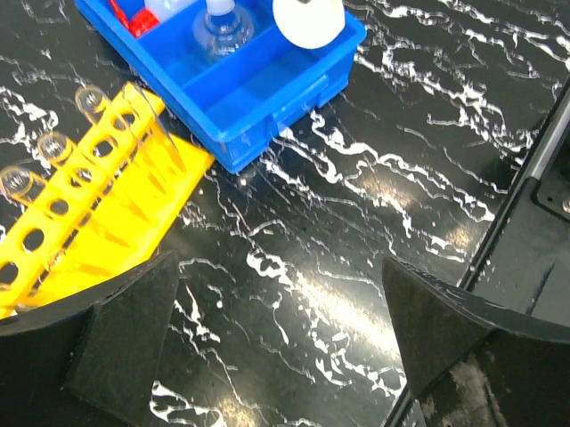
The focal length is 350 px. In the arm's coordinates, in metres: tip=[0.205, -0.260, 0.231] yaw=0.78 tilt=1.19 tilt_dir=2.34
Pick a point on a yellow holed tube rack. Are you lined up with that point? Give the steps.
Yellow holed tube rack: at (80, 221)
Spot straight below the gripper: (278, 302)
Offset right in the image ≈ -0.175 m
Offset up in the image ≈ 0.061 m
Image right, in the arm's axes = (cos(yaw), sin(yaw)) = (cos(0.78), sin(0.78)) = (0.711, 0.703)
Image up, in the arm's axes = (-sin(yaw), cos(yaw)) = (-0.703, 0.711)
Move = offset right * image right + offset up * image up = -0.175 * (0.711, 0.703) + 0.061 * (-0.703, 0.711) = (-0.167, -0.080) m
Goal = tip + move = (0.205, -0.260) + (-0.167, -0.080) = (0.038, -0.340) m
Length of the move = sqrt((-0.167)^2 + (-0.080)^2) = 0.185 m
Lined up (within 0.02 m)? 0.185 >= 0.02, so no
